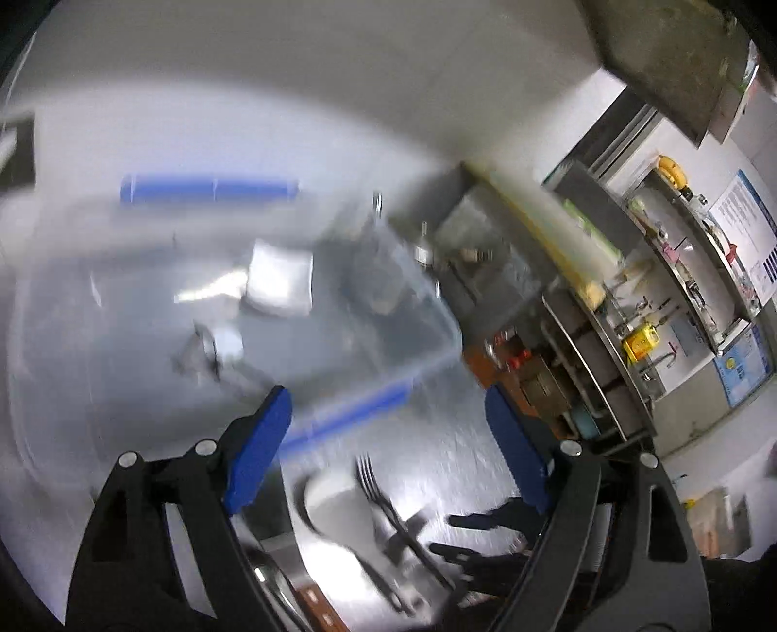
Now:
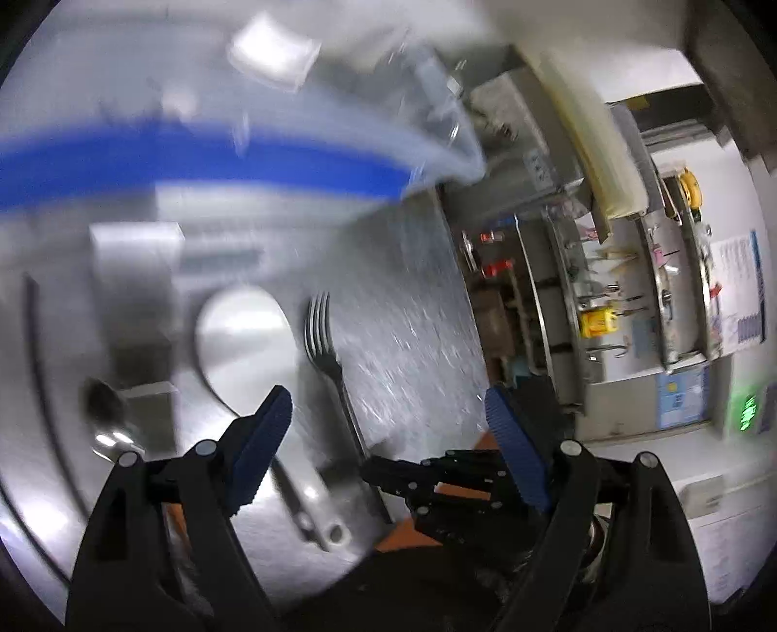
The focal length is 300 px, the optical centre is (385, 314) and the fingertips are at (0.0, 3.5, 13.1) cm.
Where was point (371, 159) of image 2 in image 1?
[380, 400]
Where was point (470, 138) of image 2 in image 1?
[447, 315]
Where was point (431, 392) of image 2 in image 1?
[476, 492]
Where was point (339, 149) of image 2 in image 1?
[360, 409]
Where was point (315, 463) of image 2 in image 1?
[394, 561]
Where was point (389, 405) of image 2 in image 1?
[443, 513]
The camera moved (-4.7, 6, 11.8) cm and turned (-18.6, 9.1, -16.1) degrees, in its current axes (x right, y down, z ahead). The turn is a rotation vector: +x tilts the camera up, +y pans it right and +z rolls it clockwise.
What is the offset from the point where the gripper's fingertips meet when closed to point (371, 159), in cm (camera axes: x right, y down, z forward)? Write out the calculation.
In image 1: (380, 400)
Lens distortion: too large to triangulate
Depth by eye ≈ 12.9 cm
Right of the camera ≈ -0.7 cm
Down from the camera ≈ -7.3 cm
From the fingertips = (right, down, depth) − fingertips = (-0.7, -7.3, 12.9) − (0.0, 3.5, 13.1) = (-0.7, -10.8, -0.2) cm
Between the fingers? no
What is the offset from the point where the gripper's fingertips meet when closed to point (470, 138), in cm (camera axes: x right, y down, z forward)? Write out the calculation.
In image 1: (447, 315)
Lens distortion: too large to triangulate
Depth by eye ≈ 22.9 cm
Right of the camera ≈ 7.7 cm
Down from the camera ≈ -15.8 cm
From the fingertips = (right, down, depth) − fingertips = (7.7, -15.8, 22.9) − (0.0, 3.5, 13.1) = (7.7, -19.3, 9.8) cm
Between the fingers? no
